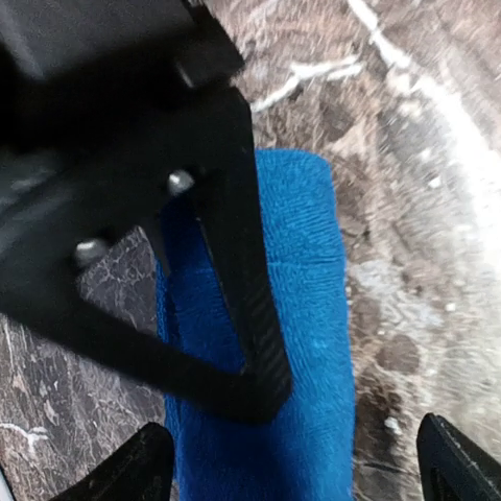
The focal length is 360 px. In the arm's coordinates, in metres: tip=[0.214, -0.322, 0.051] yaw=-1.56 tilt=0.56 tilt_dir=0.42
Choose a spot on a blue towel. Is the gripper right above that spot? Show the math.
Blue towel: at (294, 458)
Going straight down, the gripper lands at: (296, 441)
Error right in the image: about 0.001 m
Error up in the image: about -0.003 m
Image right, in the arm's axes = (cos(yaw), sin(yaw)) = (cos(-1.56), sin(-1.56)) = (0.011, -1.000)
Image up, in the arm's axes = (-sin(yaw), cos(yaw)) = (1.000, 0.011)
Move = error right * image right + error up * image up = 0.001 * (0.011, -1.000) + (-0.003) * (1.000, 0.011) = (-0.003, -0.001) m
Goal = tip + move = (0.214, -0.322) + (-0.003, -0.001) = (0.211, -0.323) m
Distance to move = sqrt((-0.003)^2 + (-0.001)^2) = 0.003 m
Lined up (within 0.02 m)? 0.003 < 0.02, so yes
